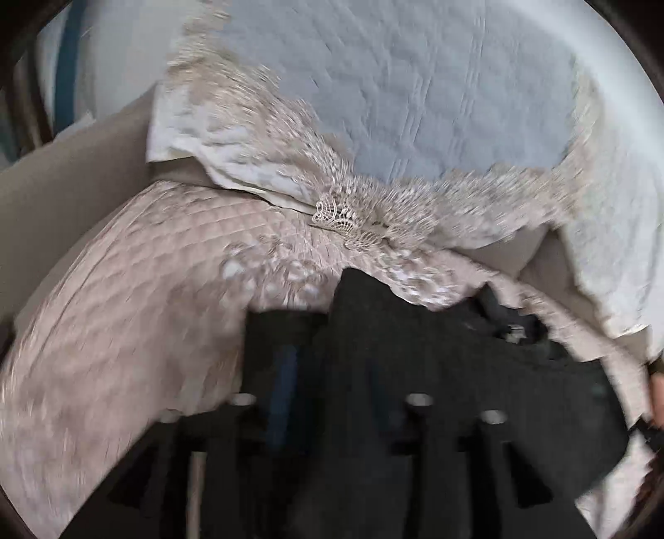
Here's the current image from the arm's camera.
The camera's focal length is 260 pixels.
1. What distance separates the spot at pixel (541, 227) from the camera, in centimeters? Format: JSON
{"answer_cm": 32.1}
2. Measure how far the spot at pixel (312, 213) and the pink quilted sofa cover at (137, 290) are from each other. Give it in centimeters. Format: JSON
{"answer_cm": 22.3}
3. What's nearer the camera in this picture, the spot at pixel (245, 439) or the spot at pixel (312, 213)? Format: JSON
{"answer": "spot at pixel (245, 439)"}
4. As seen in the photo, which lies farther from the camera: the pink quilted sofa cover at (137, 290) or the spot at pixel (512, 216)? Format: JSON
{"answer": "spot at pixel (512, 216)"}
5. What's the as-the-crow-flies distance from the spot at pixel (541, 227) to the spot at pixel (413, 76), in centimeters? Format: JSON
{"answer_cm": 32.4}
6. At what distance from the camera does the spot at pixel (413, 76) appear, in centimeters? Format: JSON
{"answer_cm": 22.6}
